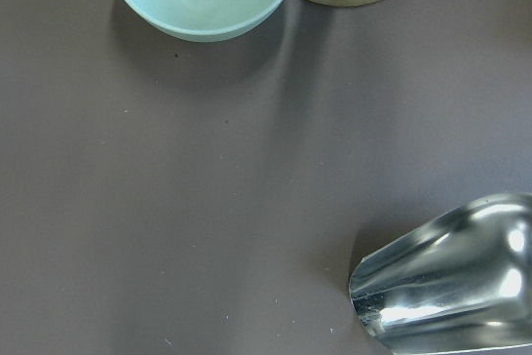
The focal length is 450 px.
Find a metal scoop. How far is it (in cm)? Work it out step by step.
Pixel: (446, 289)
Opposite edges: (438, 217), (449, 352)
Size in the image = sqrt((449 - 438)^2 + (352 - 217)^2) = 135 px
Actual size ≈ 9.3 cm
Depth = focal length * actual size / size in the image = 450 * 9.3 / 135 = 31.0 cm
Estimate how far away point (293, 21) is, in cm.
35.0
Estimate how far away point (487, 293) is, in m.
0.300
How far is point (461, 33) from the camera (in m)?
0.343
